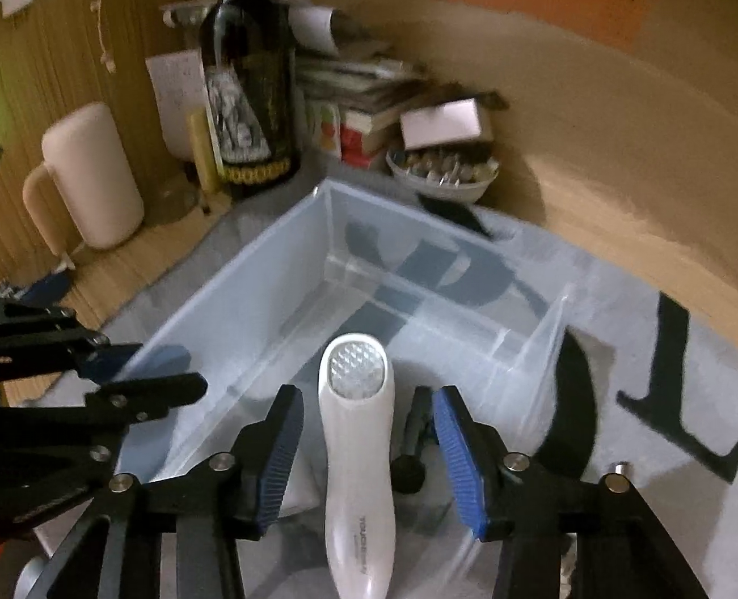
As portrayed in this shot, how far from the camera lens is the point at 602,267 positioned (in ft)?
0.906

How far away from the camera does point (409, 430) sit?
6.81 inches

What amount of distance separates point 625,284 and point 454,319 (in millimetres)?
185

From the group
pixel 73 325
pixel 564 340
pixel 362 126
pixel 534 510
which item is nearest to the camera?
pixel 534 510

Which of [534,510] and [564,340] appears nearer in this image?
[534,510]

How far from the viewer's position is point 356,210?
0.699 feet

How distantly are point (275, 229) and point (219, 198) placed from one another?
0.219 meters

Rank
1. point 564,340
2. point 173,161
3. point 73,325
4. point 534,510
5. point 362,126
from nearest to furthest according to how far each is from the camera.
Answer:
1. point 534,510
2. point 73,325
3. point 564,340
4. point 362,126
5. point 173,161

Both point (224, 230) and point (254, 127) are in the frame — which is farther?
point (224, 230)

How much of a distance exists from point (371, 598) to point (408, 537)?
41mm

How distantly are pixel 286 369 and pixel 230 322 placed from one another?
0.162 feet

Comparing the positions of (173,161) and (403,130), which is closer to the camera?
(403,130)

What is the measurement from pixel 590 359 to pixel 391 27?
0.370 metres

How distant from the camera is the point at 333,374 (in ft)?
0.560

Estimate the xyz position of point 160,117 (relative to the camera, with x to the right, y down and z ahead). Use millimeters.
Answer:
(-251, -225, 328)

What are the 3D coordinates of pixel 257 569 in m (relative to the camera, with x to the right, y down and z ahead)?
(-0.057, 0.138, 0.134)

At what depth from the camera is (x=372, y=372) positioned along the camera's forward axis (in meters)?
0.172

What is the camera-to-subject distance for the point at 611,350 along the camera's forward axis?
8.75 inches

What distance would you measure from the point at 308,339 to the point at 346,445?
3.58 inches

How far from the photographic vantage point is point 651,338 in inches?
8.88

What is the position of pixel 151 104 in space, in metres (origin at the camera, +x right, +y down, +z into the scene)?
(-0.256, -0.234, 0.307)

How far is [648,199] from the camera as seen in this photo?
0.837 ft

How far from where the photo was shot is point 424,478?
0.170 m
